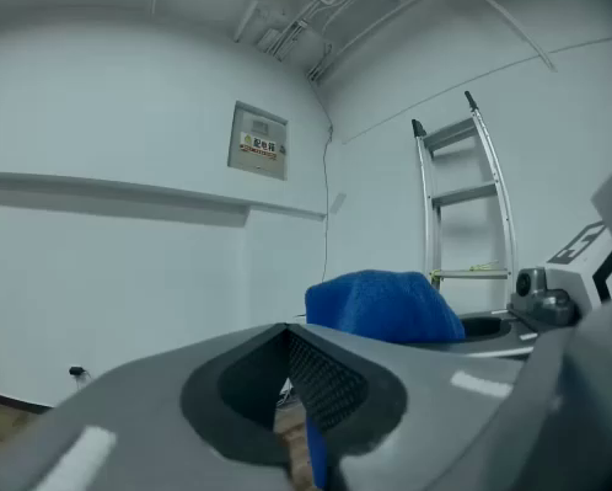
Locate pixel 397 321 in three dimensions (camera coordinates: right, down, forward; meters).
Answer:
(0.063, 0.052, 0.118)

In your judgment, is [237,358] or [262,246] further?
[262,246]

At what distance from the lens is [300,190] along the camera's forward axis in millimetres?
1412

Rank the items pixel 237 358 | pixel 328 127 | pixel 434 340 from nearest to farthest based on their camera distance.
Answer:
1. pixel 237 358
2. pixel 434 340
3. pixel 328 127

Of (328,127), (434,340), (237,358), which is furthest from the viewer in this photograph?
(328,127)

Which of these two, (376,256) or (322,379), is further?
(376,256)

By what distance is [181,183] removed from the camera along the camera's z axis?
869 mm

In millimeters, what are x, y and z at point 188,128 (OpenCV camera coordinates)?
(-716, -725, 881)

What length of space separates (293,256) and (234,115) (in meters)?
1.178

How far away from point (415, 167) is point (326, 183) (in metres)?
0.753

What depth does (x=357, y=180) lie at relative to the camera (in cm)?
145.0

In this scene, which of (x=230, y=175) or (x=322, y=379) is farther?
(x=230, y=175)

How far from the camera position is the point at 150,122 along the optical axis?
73.0 centimetres

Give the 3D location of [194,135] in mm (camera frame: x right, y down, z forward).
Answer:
(-679, -679, 909)

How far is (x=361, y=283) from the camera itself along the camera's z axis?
5.48 inches

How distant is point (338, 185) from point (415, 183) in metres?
0.637

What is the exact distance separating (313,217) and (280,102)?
41.69 inches

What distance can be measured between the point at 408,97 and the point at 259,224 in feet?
4.708

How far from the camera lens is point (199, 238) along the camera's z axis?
108.3cm

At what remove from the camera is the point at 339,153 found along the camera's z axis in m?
1.553

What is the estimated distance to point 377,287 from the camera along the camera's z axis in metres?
0.134

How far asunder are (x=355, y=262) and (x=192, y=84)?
5.929ft

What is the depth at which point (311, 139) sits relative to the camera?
60.19 inches
